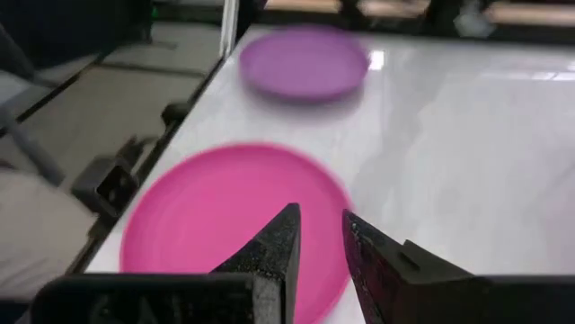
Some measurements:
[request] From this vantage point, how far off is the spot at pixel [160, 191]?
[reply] 27.9 centimetres
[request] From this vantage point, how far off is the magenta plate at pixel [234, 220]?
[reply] 27.4 centimetres
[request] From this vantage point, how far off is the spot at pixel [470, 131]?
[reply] 35.8 centimetres
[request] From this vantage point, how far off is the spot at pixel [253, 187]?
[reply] 29.5 centimetres
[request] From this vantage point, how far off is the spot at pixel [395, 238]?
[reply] 26.7 centimetres
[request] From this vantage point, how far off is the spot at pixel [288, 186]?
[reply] 29.4 centimetres
